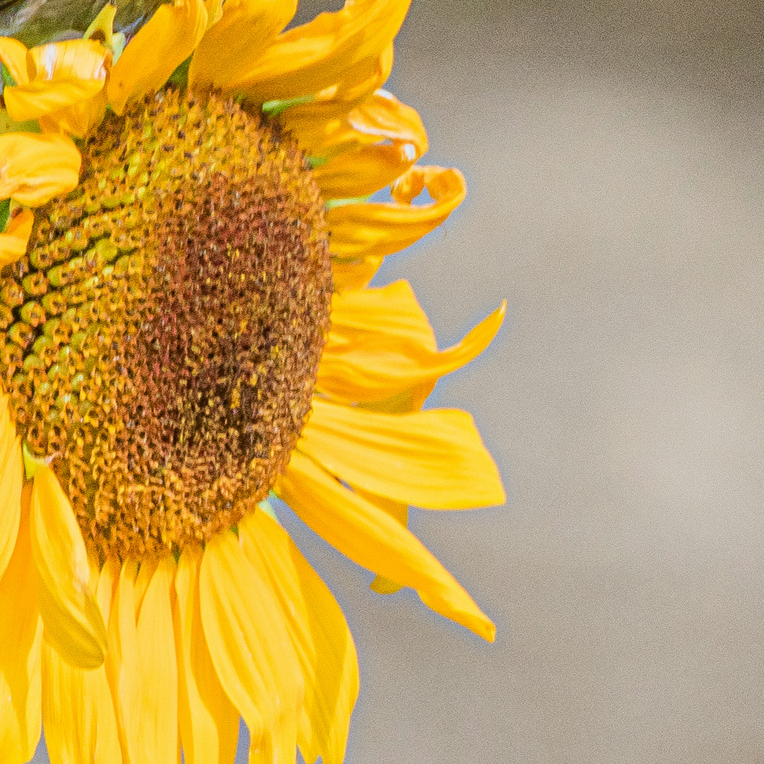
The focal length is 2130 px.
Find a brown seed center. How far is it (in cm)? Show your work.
Pixel: (170, 320)
Opposite edges: (125, 554), (212, 95)
Apparent size = sqrt((212 - 125)^2 + (554 - 95)^2) = 467 px
Physical size: about 9.5 cm
Distance = focal length * physical size / apparent size = 2130 * 9.5 / 467 = 43.3 cm
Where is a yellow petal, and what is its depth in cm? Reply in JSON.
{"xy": [157, 731], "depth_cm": 43.3}
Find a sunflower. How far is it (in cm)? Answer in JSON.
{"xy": [175, 392], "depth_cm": 43.7}
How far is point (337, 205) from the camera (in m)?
0.48
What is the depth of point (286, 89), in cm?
44.8
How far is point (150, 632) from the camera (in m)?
0.45
